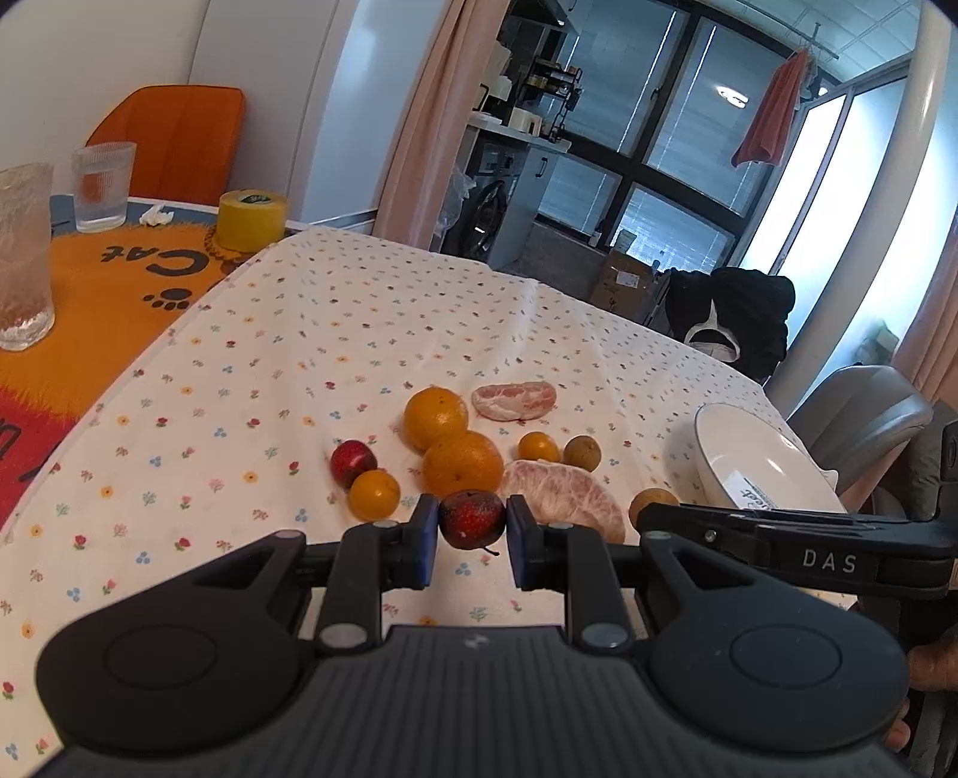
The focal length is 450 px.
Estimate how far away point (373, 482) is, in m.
0.211
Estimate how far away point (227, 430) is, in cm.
22.3
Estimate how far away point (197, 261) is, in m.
0.363
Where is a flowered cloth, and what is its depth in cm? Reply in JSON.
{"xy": [204, 452], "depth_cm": 20.6}
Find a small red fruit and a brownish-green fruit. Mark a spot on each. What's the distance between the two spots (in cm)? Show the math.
Small red fruit: pixel (351, 460), depth ≈ 21.9 cm
Brownish-green fruit: pixel (584, 452), depth ≈ 28.8 cm
Gap across the image ≈ 13.4 cm
Depth gap = 28.8 - 21.9 = 6.9 cm
Straight-line distance = sqrt(gap across the image^2 + depth gap^2) = sqrt(13.4^2 + 6.9^2) = 15.1 cm
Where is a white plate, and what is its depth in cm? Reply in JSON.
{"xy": [746, 463], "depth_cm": 37.5}
